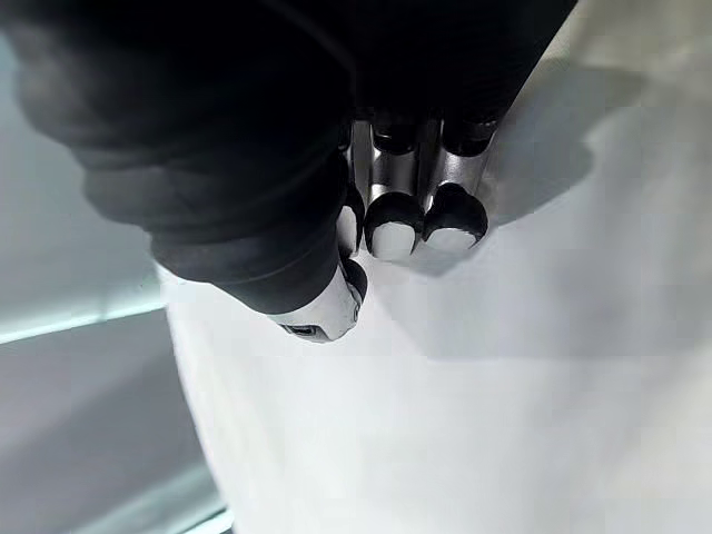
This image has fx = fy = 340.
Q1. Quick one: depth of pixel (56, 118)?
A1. Approximately 0.039 meters.

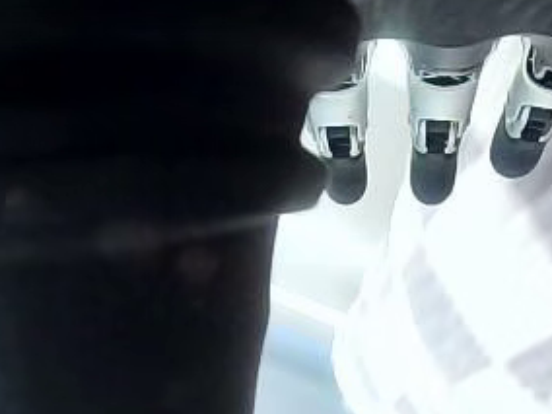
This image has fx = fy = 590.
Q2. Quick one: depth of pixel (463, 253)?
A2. Approximately 0.538 meters.

